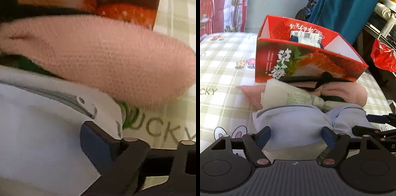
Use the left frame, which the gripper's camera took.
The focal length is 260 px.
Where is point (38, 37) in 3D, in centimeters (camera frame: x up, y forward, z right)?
(4.9, 20.9, -4.8)

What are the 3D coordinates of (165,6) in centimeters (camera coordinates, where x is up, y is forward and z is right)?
(12.2, 35.0, 10.0)

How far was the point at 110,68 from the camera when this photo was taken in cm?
21.0

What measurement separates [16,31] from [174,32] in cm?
20.1

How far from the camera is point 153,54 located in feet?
0.692

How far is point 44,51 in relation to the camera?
20.7 centimetres

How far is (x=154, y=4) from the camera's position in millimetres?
232

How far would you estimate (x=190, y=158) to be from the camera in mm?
90

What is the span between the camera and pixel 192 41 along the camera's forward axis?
31.6 cm

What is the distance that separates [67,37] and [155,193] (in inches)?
6.29

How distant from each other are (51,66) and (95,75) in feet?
0.120

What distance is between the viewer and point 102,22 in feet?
0.676

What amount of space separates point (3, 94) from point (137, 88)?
0.115 meters

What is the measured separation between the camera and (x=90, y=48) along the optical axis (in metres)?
0.205

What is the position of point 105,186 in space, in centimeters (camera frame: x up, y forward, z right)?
(-2.4, 7.0, 0.3)

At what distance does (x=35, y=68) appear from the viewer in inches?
8.51
